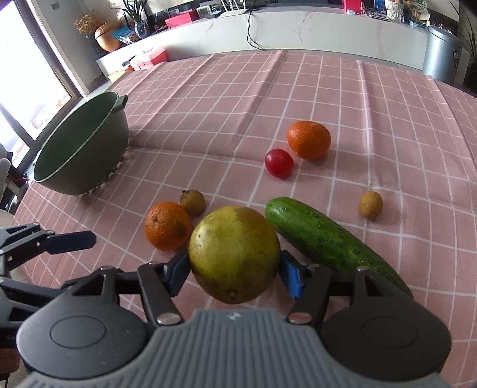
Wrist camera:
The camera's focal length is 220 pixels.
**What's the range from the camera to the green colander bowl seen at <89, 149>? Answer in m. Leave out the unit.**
0.238

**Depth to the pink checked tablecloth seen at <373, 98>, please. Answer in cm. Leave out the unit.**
27.2

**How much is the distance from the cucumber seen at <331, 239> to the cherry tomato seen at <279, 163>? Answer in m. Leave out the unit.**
0.100

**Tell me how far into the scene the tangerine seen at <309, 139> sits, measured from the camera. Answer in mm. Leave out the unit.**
208

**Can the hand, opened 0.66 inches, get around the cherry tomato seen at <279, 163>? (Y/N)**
N

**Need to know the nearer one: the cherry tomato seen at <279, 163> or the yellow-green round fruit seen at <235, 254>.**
yellow-green round fruit

